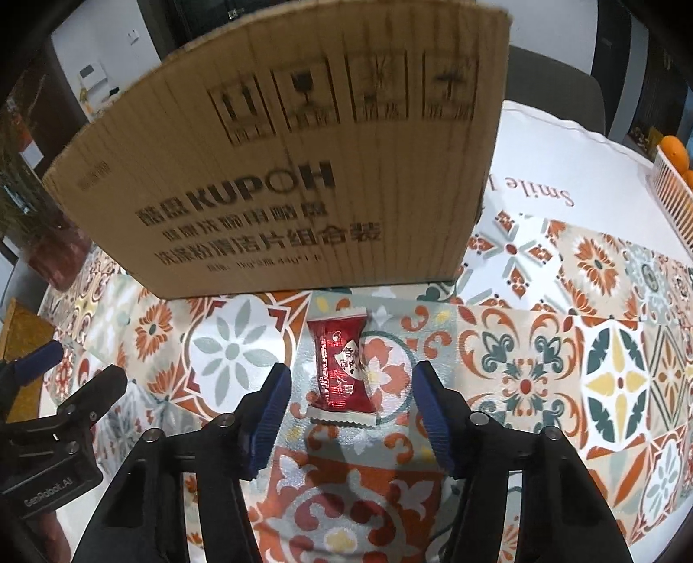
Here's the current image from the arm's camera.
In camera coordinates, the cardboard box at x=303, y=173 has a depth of 9 centimeters.
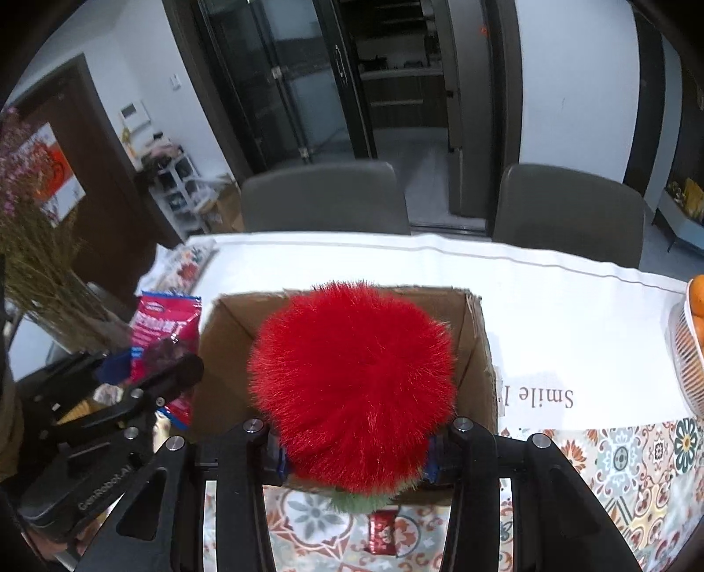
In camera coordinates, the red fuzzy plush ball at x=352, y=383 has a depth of 8 centimeters.
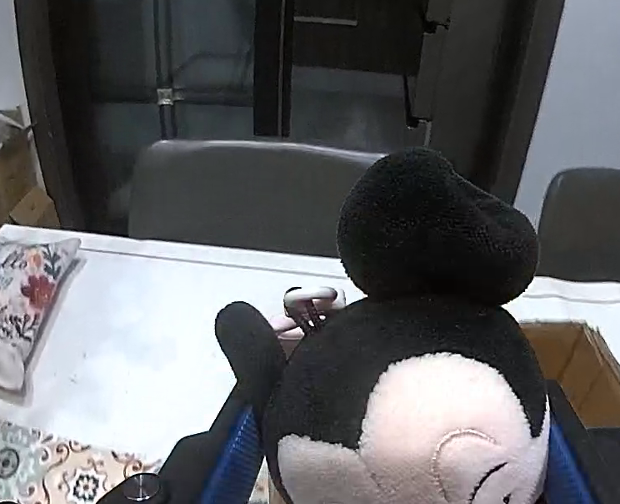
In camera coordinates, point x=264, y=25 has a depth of 134 centimeters.
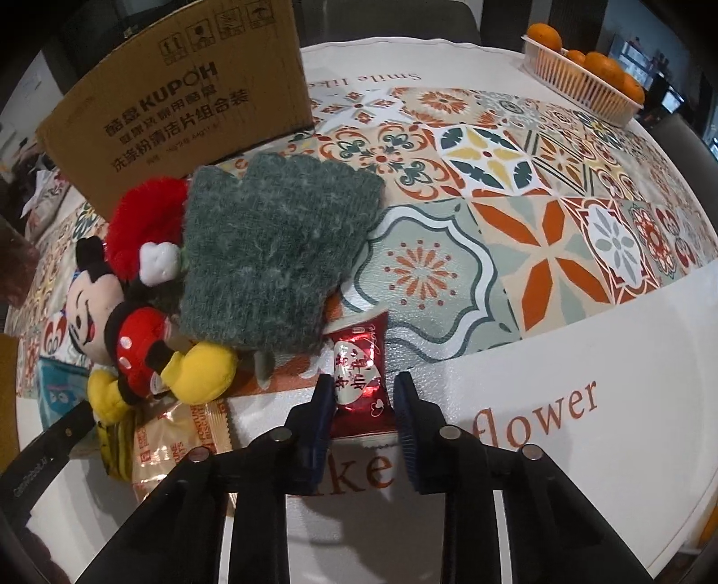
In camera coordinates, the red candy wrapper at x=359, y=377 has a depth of 12 centimeters.
